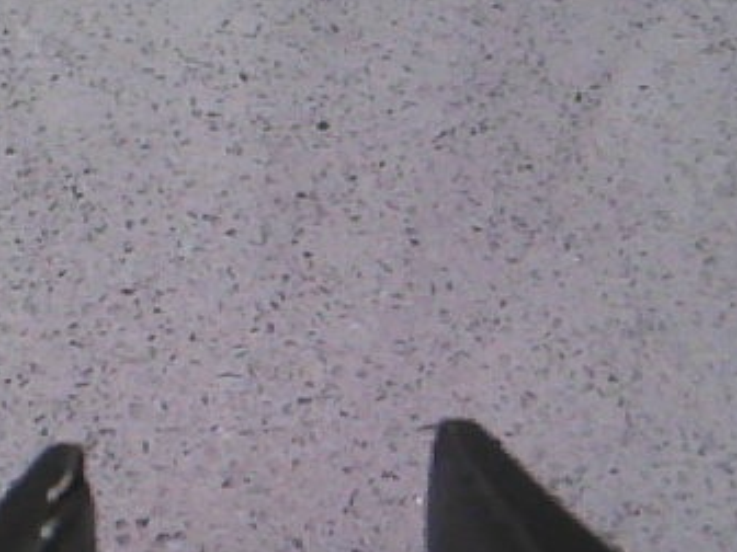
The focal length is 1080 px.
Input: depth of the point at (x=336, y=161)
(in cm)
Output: It's 28.2 centimeters away.
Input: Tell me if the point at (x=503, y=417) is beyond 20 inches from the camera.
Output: No
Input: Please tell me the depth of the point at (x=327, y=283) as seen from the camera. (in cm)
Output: That's 26.2 centimeters.
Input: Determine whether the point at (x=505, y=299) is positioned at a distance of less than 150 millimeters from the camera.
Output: No
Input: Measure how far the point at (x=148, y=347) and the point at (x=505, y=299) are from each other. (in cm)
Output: Straight line: 8.7 centimeters.
